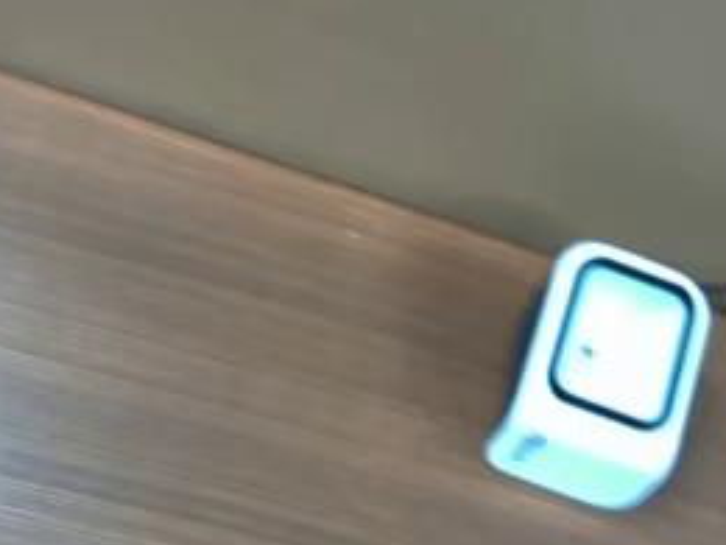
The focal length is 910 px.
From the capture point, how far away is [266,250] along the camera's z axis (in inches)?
22.18

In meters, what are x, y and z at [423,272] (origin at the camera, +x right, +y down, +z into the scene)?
(0.038, 0.000, 0.582)

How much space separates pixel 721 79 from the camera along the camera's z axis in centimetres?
47.0

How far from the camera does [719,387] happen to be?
59.0cm

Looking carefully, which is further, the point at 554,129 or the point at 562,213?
the point at 562,213

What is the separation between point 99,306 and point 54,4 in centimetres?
18.5

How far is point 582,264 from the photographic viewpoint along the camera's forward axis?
0.502 m

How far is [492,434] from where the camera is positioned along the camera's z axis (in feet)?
1.761

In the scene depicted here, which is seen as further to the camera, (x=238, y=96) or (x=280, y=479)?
(x=238, y=96)

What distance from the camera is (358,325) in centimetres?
55.2

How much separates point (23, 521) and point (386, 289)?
248 mm

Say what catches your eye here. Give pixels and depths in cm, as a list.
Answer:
- scanner (604,375): 48.9 cm

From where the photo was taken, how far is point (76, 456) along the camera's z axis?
474mm

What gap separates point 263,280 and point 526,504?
0.658 ft

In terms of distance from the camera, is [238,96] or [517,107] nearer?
[517,107]

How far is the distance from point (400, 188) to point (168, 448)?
0.228m

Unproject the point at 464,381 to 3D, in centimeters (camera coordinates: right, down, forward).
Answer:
(6.0, 6.5, 55.0)

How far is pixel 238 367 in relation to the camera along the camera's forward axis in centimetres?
52.0
